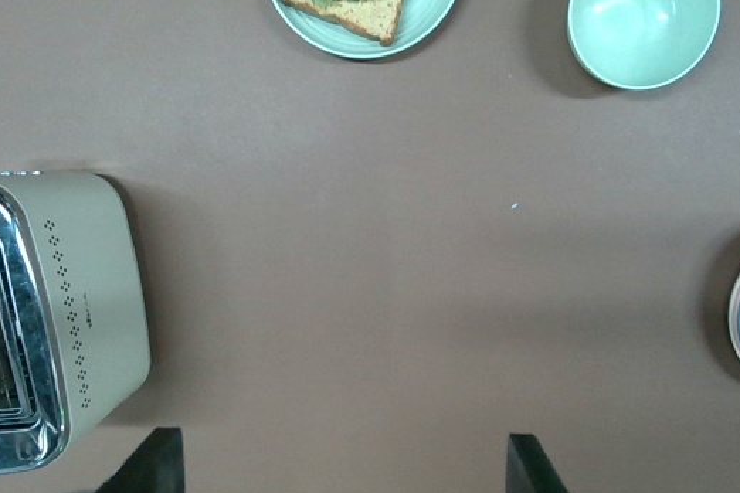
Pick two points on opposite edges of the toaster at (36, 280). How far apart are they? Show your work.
Actual size ≈ 25.7 cm
Edges: (36, 172), (36, 466)
Size in the image = 466 − 172 = 294 px
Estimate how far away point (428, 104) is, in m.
0.564
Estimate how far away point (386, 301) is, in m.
0.599
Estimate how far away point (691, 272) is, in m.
0.580
